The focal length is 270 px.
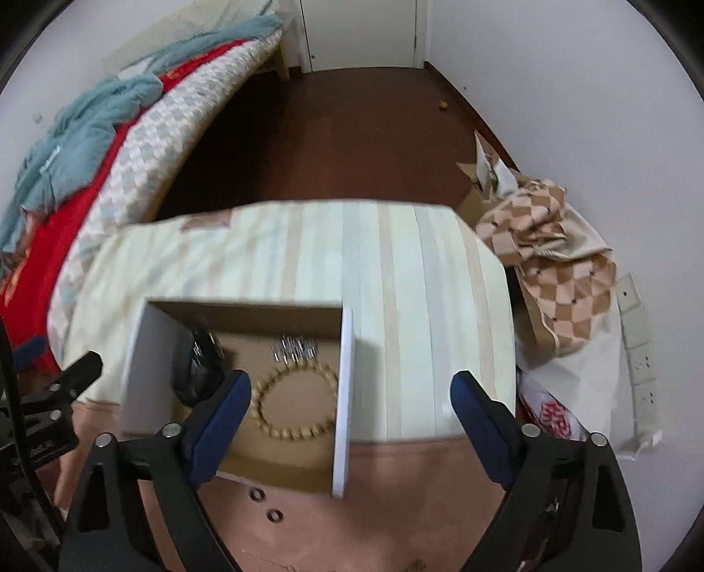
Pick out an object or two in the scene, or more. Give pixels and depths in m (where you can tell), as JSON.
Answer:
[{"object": "beaded bracelet", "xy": [292, 403]}, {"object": "shallow cardboard box", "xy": [347, 383], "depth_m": 0.150}]

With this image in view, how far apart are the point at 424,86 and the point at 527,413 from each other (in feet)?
5.99

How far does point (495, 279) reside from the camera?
234 mm

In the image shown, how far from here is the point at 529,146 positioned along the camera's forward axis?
27.93 inches

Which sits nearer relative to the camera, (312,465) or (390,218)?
(312,465)

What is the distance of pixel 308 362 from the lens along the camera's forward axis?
0.22 metres

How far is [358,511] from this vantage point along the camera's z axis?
0.560ft

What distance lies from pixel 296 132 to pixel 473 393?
1.34m

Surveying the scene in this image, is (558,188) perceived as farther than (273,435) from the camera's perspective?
Yes

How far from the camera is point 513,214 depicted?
0.48 m

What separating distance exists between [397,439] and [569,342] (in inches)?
17.91

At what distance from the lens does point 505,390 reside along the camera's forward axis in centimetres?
20.2

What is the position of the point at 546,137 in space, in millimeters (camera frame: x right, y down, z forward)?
(649, -535, 599)

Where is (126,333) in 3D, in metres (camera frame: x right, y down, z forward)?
(-0.262, 0.040, 0.238)

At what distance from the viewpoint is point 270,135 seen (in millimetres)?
1111

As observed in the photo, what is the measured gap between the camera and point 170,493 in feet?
0.13

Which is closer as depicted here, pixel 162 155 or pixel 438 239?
pixel 438 239

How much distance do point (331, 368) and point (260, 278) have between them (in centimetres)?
11.6
